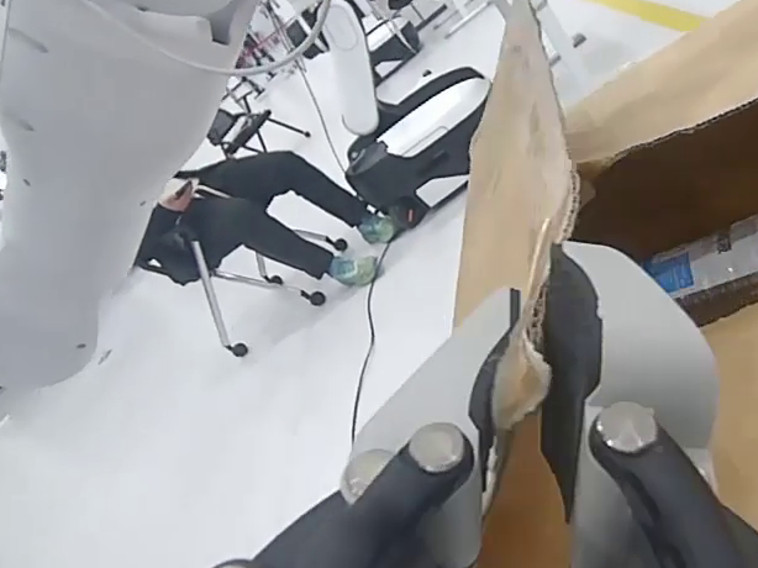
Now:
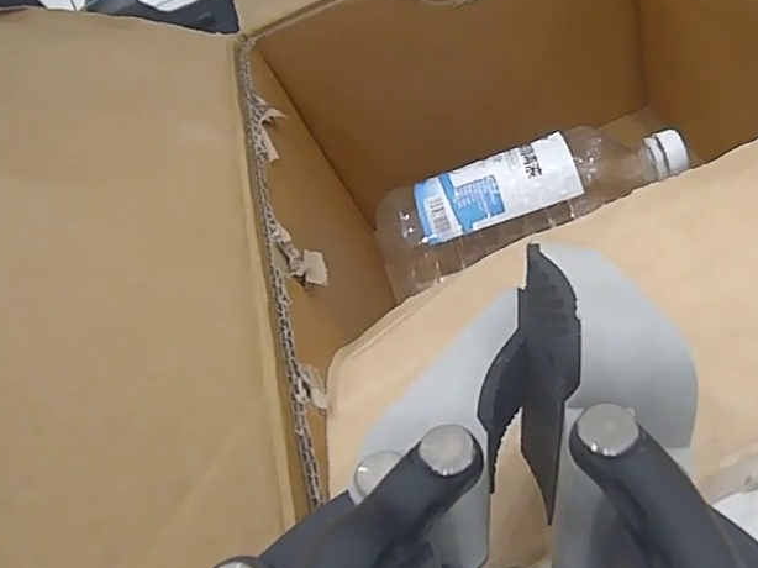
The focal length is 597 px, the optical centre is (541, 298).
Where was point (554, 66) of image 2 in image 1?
out of view
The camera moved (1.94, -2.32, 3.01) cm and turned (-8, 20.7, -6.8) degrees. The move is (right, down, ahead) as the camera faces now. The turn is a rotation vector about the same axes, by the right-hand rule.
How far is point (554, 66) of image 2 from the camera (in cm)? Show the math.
Same point in image 1: out of view, so can't triangulate
Depth ≈ 33.2 cm
